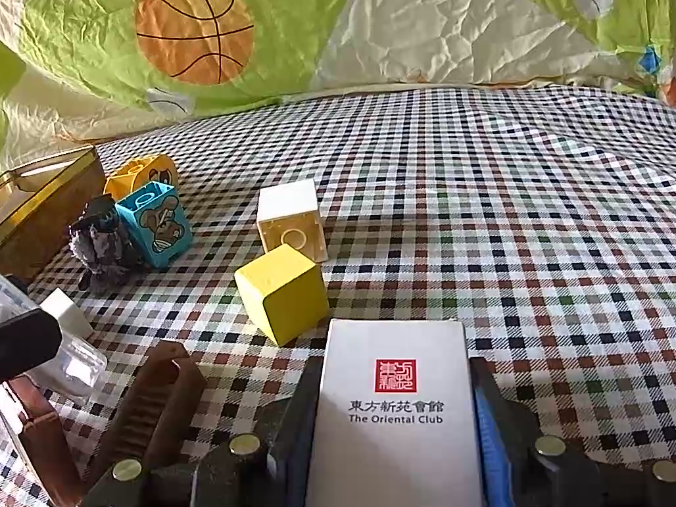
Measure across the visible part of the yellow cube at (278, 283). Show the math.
Actual size: about 3.7 cm
Edge pixels: (262, 255), (306, 330)
Apparent size = sqrt((306 - 262)^2 + (330 - 255)^2) = 87 px
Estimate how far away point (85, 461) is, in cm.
11.3
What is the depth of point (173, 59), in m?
0.393
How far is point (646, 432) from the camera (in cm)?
11.5
